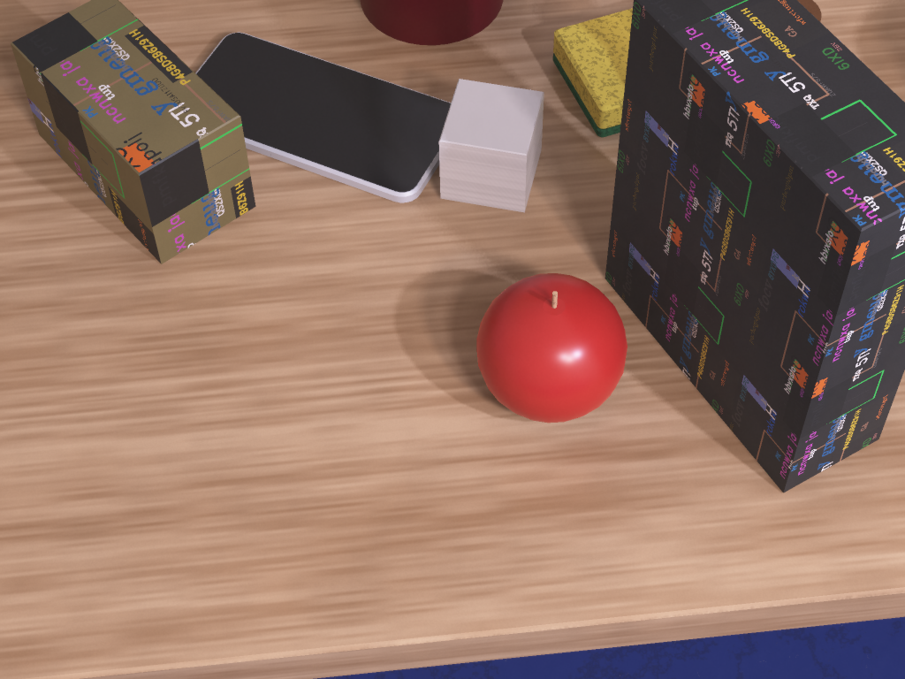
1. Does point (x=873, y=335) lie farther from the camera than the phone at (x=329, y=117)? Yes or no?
no
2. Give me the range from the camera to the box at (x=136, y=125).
The camera is 84 cm from the box at (x=136, y=125).
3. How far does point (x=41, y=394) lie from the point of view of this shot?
I'd estimate 83 cm.
